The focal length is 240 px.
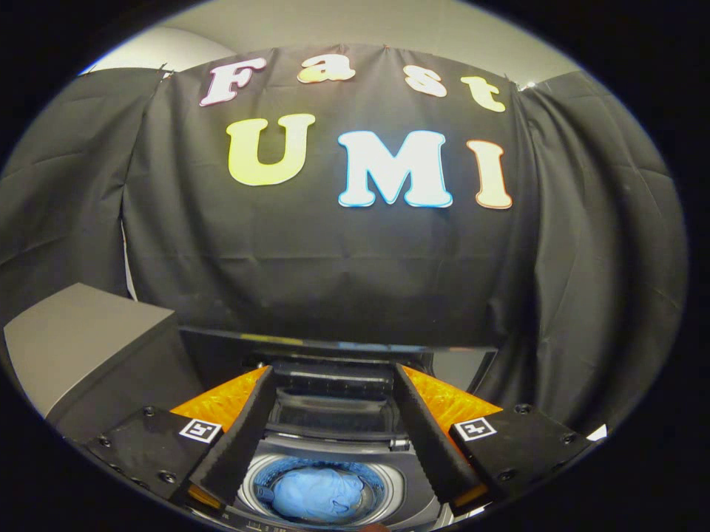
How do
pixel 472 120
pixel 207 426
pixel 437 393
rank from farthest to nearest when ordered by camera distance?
pixel 472 120
pixel 437 393
pixel 207 426

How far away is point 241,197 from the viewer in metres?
0.76

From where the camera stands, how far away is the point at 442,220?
2.471 ft

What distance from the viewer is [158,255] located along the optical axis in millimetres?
716

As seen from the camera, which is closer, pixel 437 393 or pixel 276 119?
pixel 437 393

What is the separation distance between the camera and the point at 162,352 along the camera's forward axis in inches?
8.72

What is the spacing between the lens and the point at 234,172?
0.73m

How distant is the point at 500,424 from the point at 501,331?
927 mm

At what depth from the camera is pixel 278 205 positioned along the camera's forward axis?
0.76 meters

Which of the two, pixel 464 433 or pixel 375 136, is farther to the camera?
pixel 375 136

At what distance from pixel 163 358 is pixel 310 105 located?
0.96 m

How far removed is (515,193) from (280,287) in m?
0.95

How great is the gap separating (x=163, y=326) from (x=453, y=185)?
33.81 inches

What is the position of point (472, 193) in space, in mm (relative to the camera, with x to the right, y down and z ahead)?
(402, -287, 725)

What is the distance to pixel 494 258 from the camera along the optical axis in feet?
2.52

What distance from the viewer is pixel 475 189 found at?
2.370ft

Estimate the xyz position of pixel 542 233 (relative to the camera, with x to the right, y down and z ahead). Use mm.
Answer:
(629, -131, 623)
